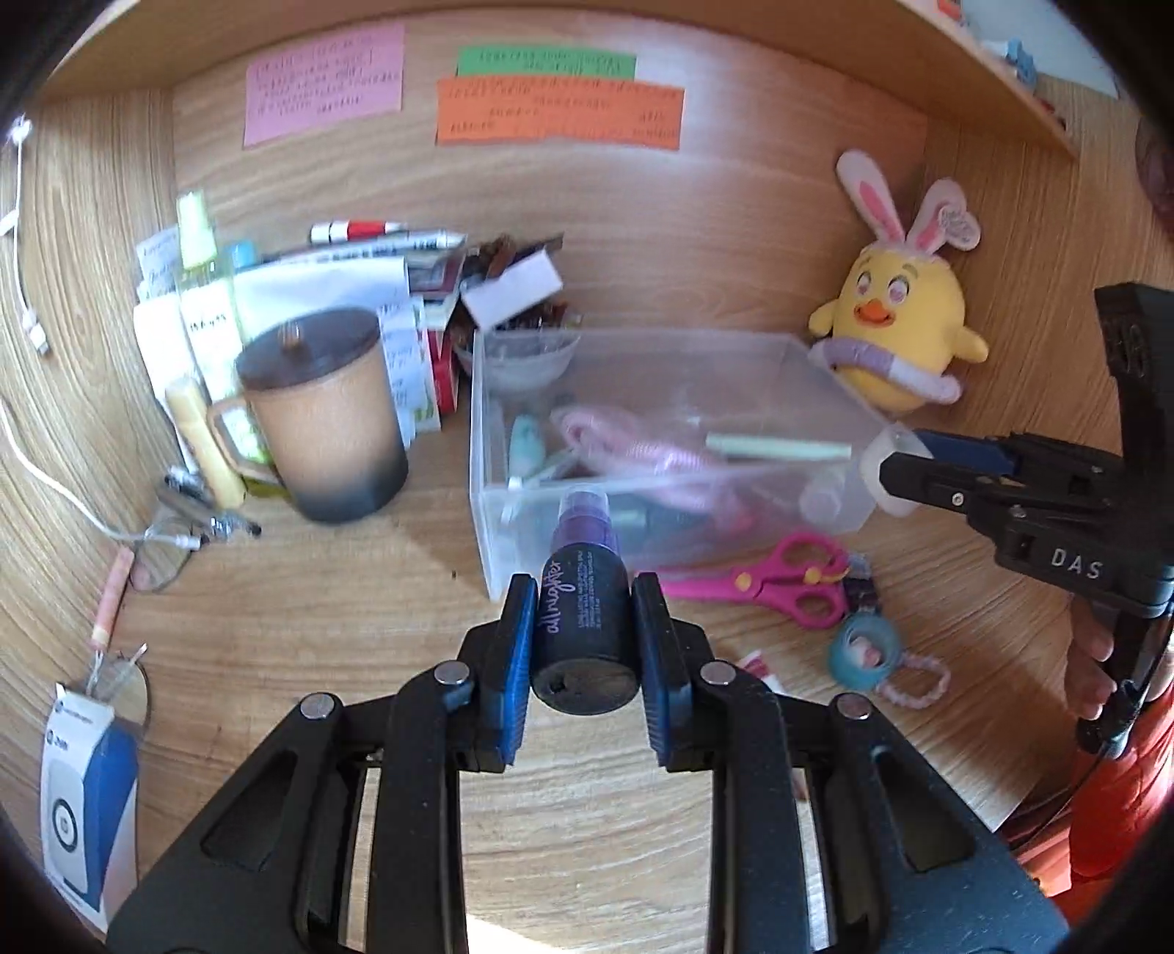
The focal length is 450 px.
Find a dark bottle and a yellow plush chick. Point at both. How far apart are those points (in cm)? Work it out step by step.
Dark bottle: pixel (585, 657), depth ≈ 8.6 cm
Yellow plush chick: pixel (894, 326), depth ≈ 33.4 cm
Gap across the image ≈ 33.9 cm
Depth gap = 33.4 − 8.6 = 24.8 cm
Total distance = √(gap across the image² + depth gap²) = √(33.9² + 24.8²) = 42.0 cm
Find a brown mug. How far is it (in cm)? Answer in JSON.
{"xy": [315, 389], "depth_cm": 19.4}
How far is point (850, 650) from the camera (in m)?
0.192
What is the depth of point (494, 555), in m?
0.208
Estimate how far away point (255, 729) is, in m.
0.152
